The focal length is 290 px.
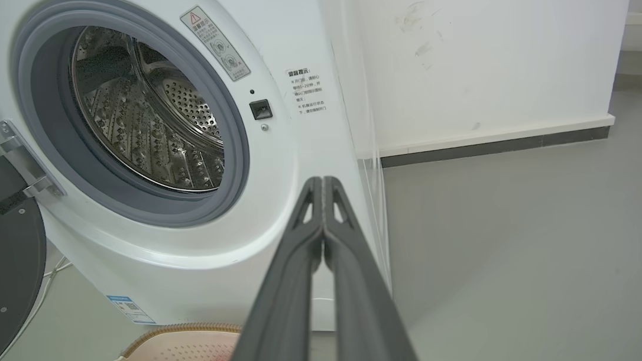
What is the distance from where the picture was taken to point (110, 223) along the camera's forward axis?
1.659 feet

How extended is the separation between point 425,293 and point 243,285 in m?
0.372

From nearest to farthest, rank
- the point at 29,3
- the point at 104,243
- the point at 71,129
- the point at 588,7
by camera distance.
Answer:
the point at 29,3 → the point at 71,129 → the point at 104,243 → the point at 588,7

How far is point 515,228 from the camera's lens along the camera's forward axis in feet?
2.239

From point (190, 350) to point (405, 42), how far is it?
2.856 ft

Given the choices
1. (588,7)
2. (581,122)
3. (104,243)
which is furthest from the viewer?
(581,122)

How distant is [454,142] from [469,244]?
359 millimetres

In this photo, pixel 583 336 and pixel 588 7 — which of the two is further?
pixel 588 7

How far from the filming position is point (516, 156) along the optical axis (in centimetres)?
88.2

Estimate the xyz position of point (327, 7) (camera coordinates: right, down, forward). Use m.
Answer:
(0.006, -0.164, 0.268)

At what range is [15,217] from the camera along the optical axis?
1.383 ft

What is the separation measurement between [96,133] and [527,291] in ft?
2.801

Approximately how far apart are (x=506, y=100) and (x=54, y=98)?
1.022 m

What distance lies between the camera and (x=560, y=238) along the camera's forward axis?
627 mm

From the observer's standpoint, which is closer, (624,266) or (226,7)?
(226,7)

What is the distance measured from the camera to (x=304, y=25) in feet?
0.849

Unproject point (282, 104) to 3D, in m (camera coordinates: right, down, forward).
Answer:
(-0.044, -0.086, 0.323)

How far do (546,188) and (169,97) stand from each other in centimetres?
102.3

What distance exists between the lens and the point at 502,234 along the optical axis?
679 mm

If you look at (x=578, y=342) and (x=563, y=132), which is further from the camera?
(x=563, y=132)

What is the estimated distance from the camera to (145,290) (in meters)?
0.587

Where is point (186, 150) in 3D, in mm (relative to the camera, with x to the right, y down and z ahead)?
(-363, -80, 779)

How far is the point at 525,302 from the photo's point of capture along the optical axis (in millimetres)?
545
